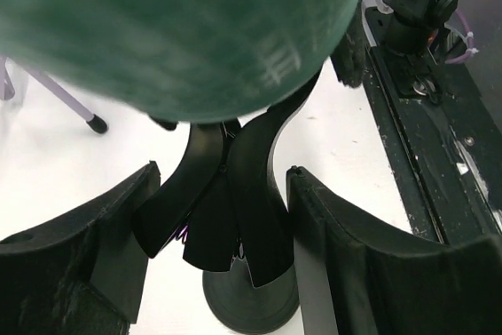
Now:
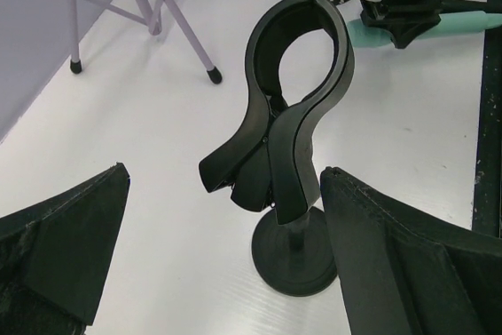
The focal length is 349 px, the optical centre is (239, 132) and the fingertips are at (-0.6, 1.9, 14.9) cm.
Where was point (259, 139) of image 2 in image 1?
[215, 168]
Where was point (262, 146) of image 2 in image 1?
[219, 176]
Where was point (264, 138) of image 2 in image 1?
[222, 166]
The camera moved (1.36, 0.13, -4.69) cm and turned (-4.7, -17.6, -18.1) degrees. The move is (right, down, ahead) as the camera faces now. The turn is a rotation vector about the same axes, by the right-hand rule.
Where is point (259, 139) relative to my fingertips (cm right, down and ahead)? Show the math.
Same point in image 1: (215, 168)
Lens distortion: small
With the camera's turn undone = (215, 168) rotated by (4.7, 17.6, 18.1) degrees = (316, 148)
Parallax in x = 316 - 259 = 57 px
Pixels from centre = 316 - 239 = 77 px
Depth = (focal length · move right - pixels from centre · move ahead) / parallax = (349 · 1.36 - 77 · (-4.69)) / 57 = (474.64 - (-361.13)) / 57 = 835.77 / 57 = 14.7 cm
Right of the camera = (x - centre x) · depth / focal length = (259 - 239) · 14.7 / 349 = 0.8 cm
Down from the camera = (y - centre y) · depth / focal length = (139 - 132) · 14.7 / 349 = 0.3 cm
From the fingertips = (right, down, depth) - fingertips = (0.8, 0.3, 14.7) - (-0.6, 1.9, 14.9) = (1.4, -1.6, -0.2) cm
Between the fingers? maybe
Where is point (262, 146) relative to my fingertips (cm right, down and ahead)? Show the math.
Same point in image 1: (219, 176)
Lens distortion: small
With the camera's turn undone = (219, 176) rotated by (4.7, 17.6, 18.1) degrees = (317, 157)
Parallax in x = 317 - 262 = 55 px
Pixels from centre = 317 - 239 = 78 px
Depth = (focal length · move right - pixels from centre · move ahead) / parallax = (349 · 1.36 - 78 · (-4.69)) / 55 = (474.64 - (-365.82)) / 55 = 840.46 / 55 = 15.3 cm
Right of the camera = (x - centre x) · depth / focal length = (262 - 239) · 15.3 / 349 = 1.0 cm
Down from the camera = (y - centre y) · depth / focal length = (146 - 132) · 15.3 / 349 = 0.6 cm
From the fingertips = (right, down, depth) - fingertips = (1.0, 0.6, 15.3) - (-0.6, 1.9, 14.9) = (1.6, -1.3, 0.4) cm
Between the fingers? maybe
